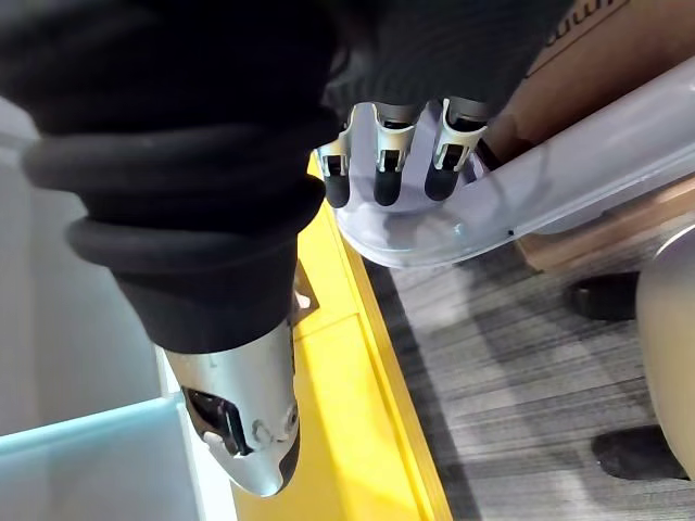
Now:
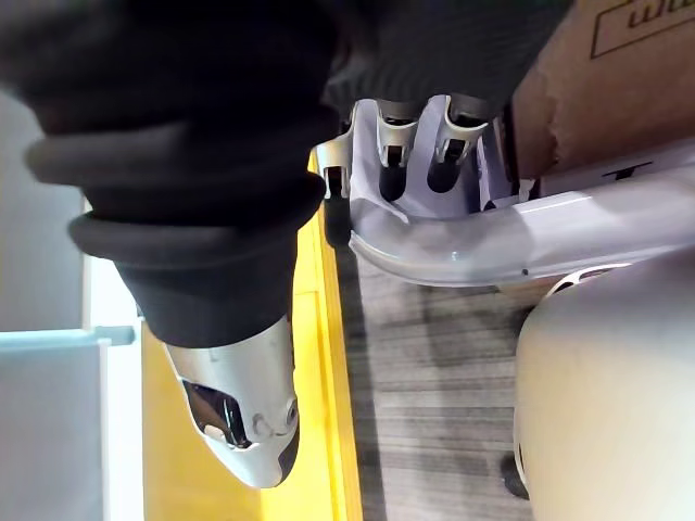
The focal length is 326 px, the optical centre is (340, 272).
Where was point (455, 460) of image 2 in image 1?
[544, 458]
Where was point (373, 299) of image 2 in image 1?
[416, 309]
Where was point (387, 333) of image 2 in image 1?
[438, 341]
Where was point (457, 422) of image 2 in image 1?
[536, 417]
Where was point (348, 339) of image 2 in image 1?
[400, 354]
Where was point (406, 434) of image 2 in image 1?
[485, 440]
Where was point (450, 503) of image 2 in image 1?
[550, 504]
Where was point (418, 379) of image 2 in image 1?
[482, 380]
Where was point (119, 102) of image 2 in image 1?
on the gripper
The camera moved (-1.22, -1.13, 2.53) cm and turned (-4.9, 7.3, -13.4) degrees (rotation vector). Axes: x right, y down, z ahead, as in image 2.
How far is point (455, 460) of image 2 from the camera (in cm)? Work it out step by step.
Same point in image 1: (544, 458)
Lens distortion: small
With the camera's turn undone = (544, 458) rotated by (4.9, -7.3, 13.4) degrees = (443, 446)
Parallax in y = 446 - 460 = -14 px
Pixels from centre = 446 - 272 = 174 px
Depth = (focal length · move down - pixels from centre · move ahead) / parallax = (326 · (-1.13) - 174 · 2.53) / (-14) = (-368.38 - 440.22) / (-14) = -808.6 / (-14) = 57.8 cm
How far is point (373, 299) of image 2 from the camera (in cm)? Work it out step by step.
Same point in image 1: (416, 309)
Lens distortion: small
With the camera's turn undone = (416, 309) rotated by (4.9, -7.3, 13.4) degrees = (366, 292)
Parallax in x = 366 - 373 = -7 px, too small to triangulate
Depth ≈ 69.6 cm
